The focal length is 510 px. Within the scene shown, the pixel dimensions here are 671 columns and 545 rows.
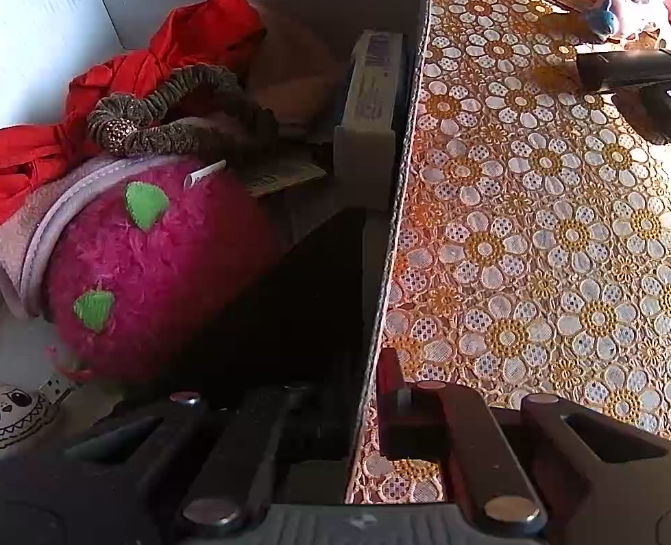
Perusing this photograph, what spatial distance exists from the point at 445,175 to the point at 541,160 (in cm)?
5.0

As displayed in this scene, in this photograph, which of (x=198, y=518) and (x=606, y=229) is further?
(x=606, y=229)

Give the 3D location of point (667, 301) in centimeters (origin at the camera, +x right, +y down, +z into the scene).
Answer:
(14.7, 1.3, 19.1)

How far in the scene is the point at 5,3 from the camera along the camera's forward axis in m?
0.196

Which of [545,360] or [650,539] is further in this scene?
[545,360]

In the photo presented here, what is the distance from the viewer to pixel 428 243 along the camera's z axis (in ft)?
0.745

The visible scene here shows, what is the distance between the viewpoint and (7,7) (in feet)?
0.649

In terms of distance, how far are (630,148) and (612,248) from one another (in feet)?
0.220

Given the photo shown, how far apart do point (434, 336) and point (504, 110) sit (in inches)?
5.33

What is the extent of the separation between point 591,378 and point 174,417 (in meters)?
0.165

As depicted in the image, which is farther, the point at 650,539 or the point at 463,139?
the point at 463,139

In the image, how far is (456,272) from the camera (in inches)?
8.58

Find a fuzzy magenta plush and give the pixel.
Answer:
[160, 274]

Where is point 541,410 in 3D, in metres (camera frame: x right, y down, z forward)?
(0.037, 0.025, 0.084)

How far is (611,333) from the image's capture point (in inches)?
7.50

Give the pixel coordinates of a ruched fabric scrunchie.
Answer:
[175, 116]

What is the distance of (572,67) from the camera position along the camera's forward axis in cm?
26.5

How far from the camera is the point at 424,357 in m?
0.202

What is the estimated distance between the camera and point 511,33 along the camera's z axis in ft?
0.952
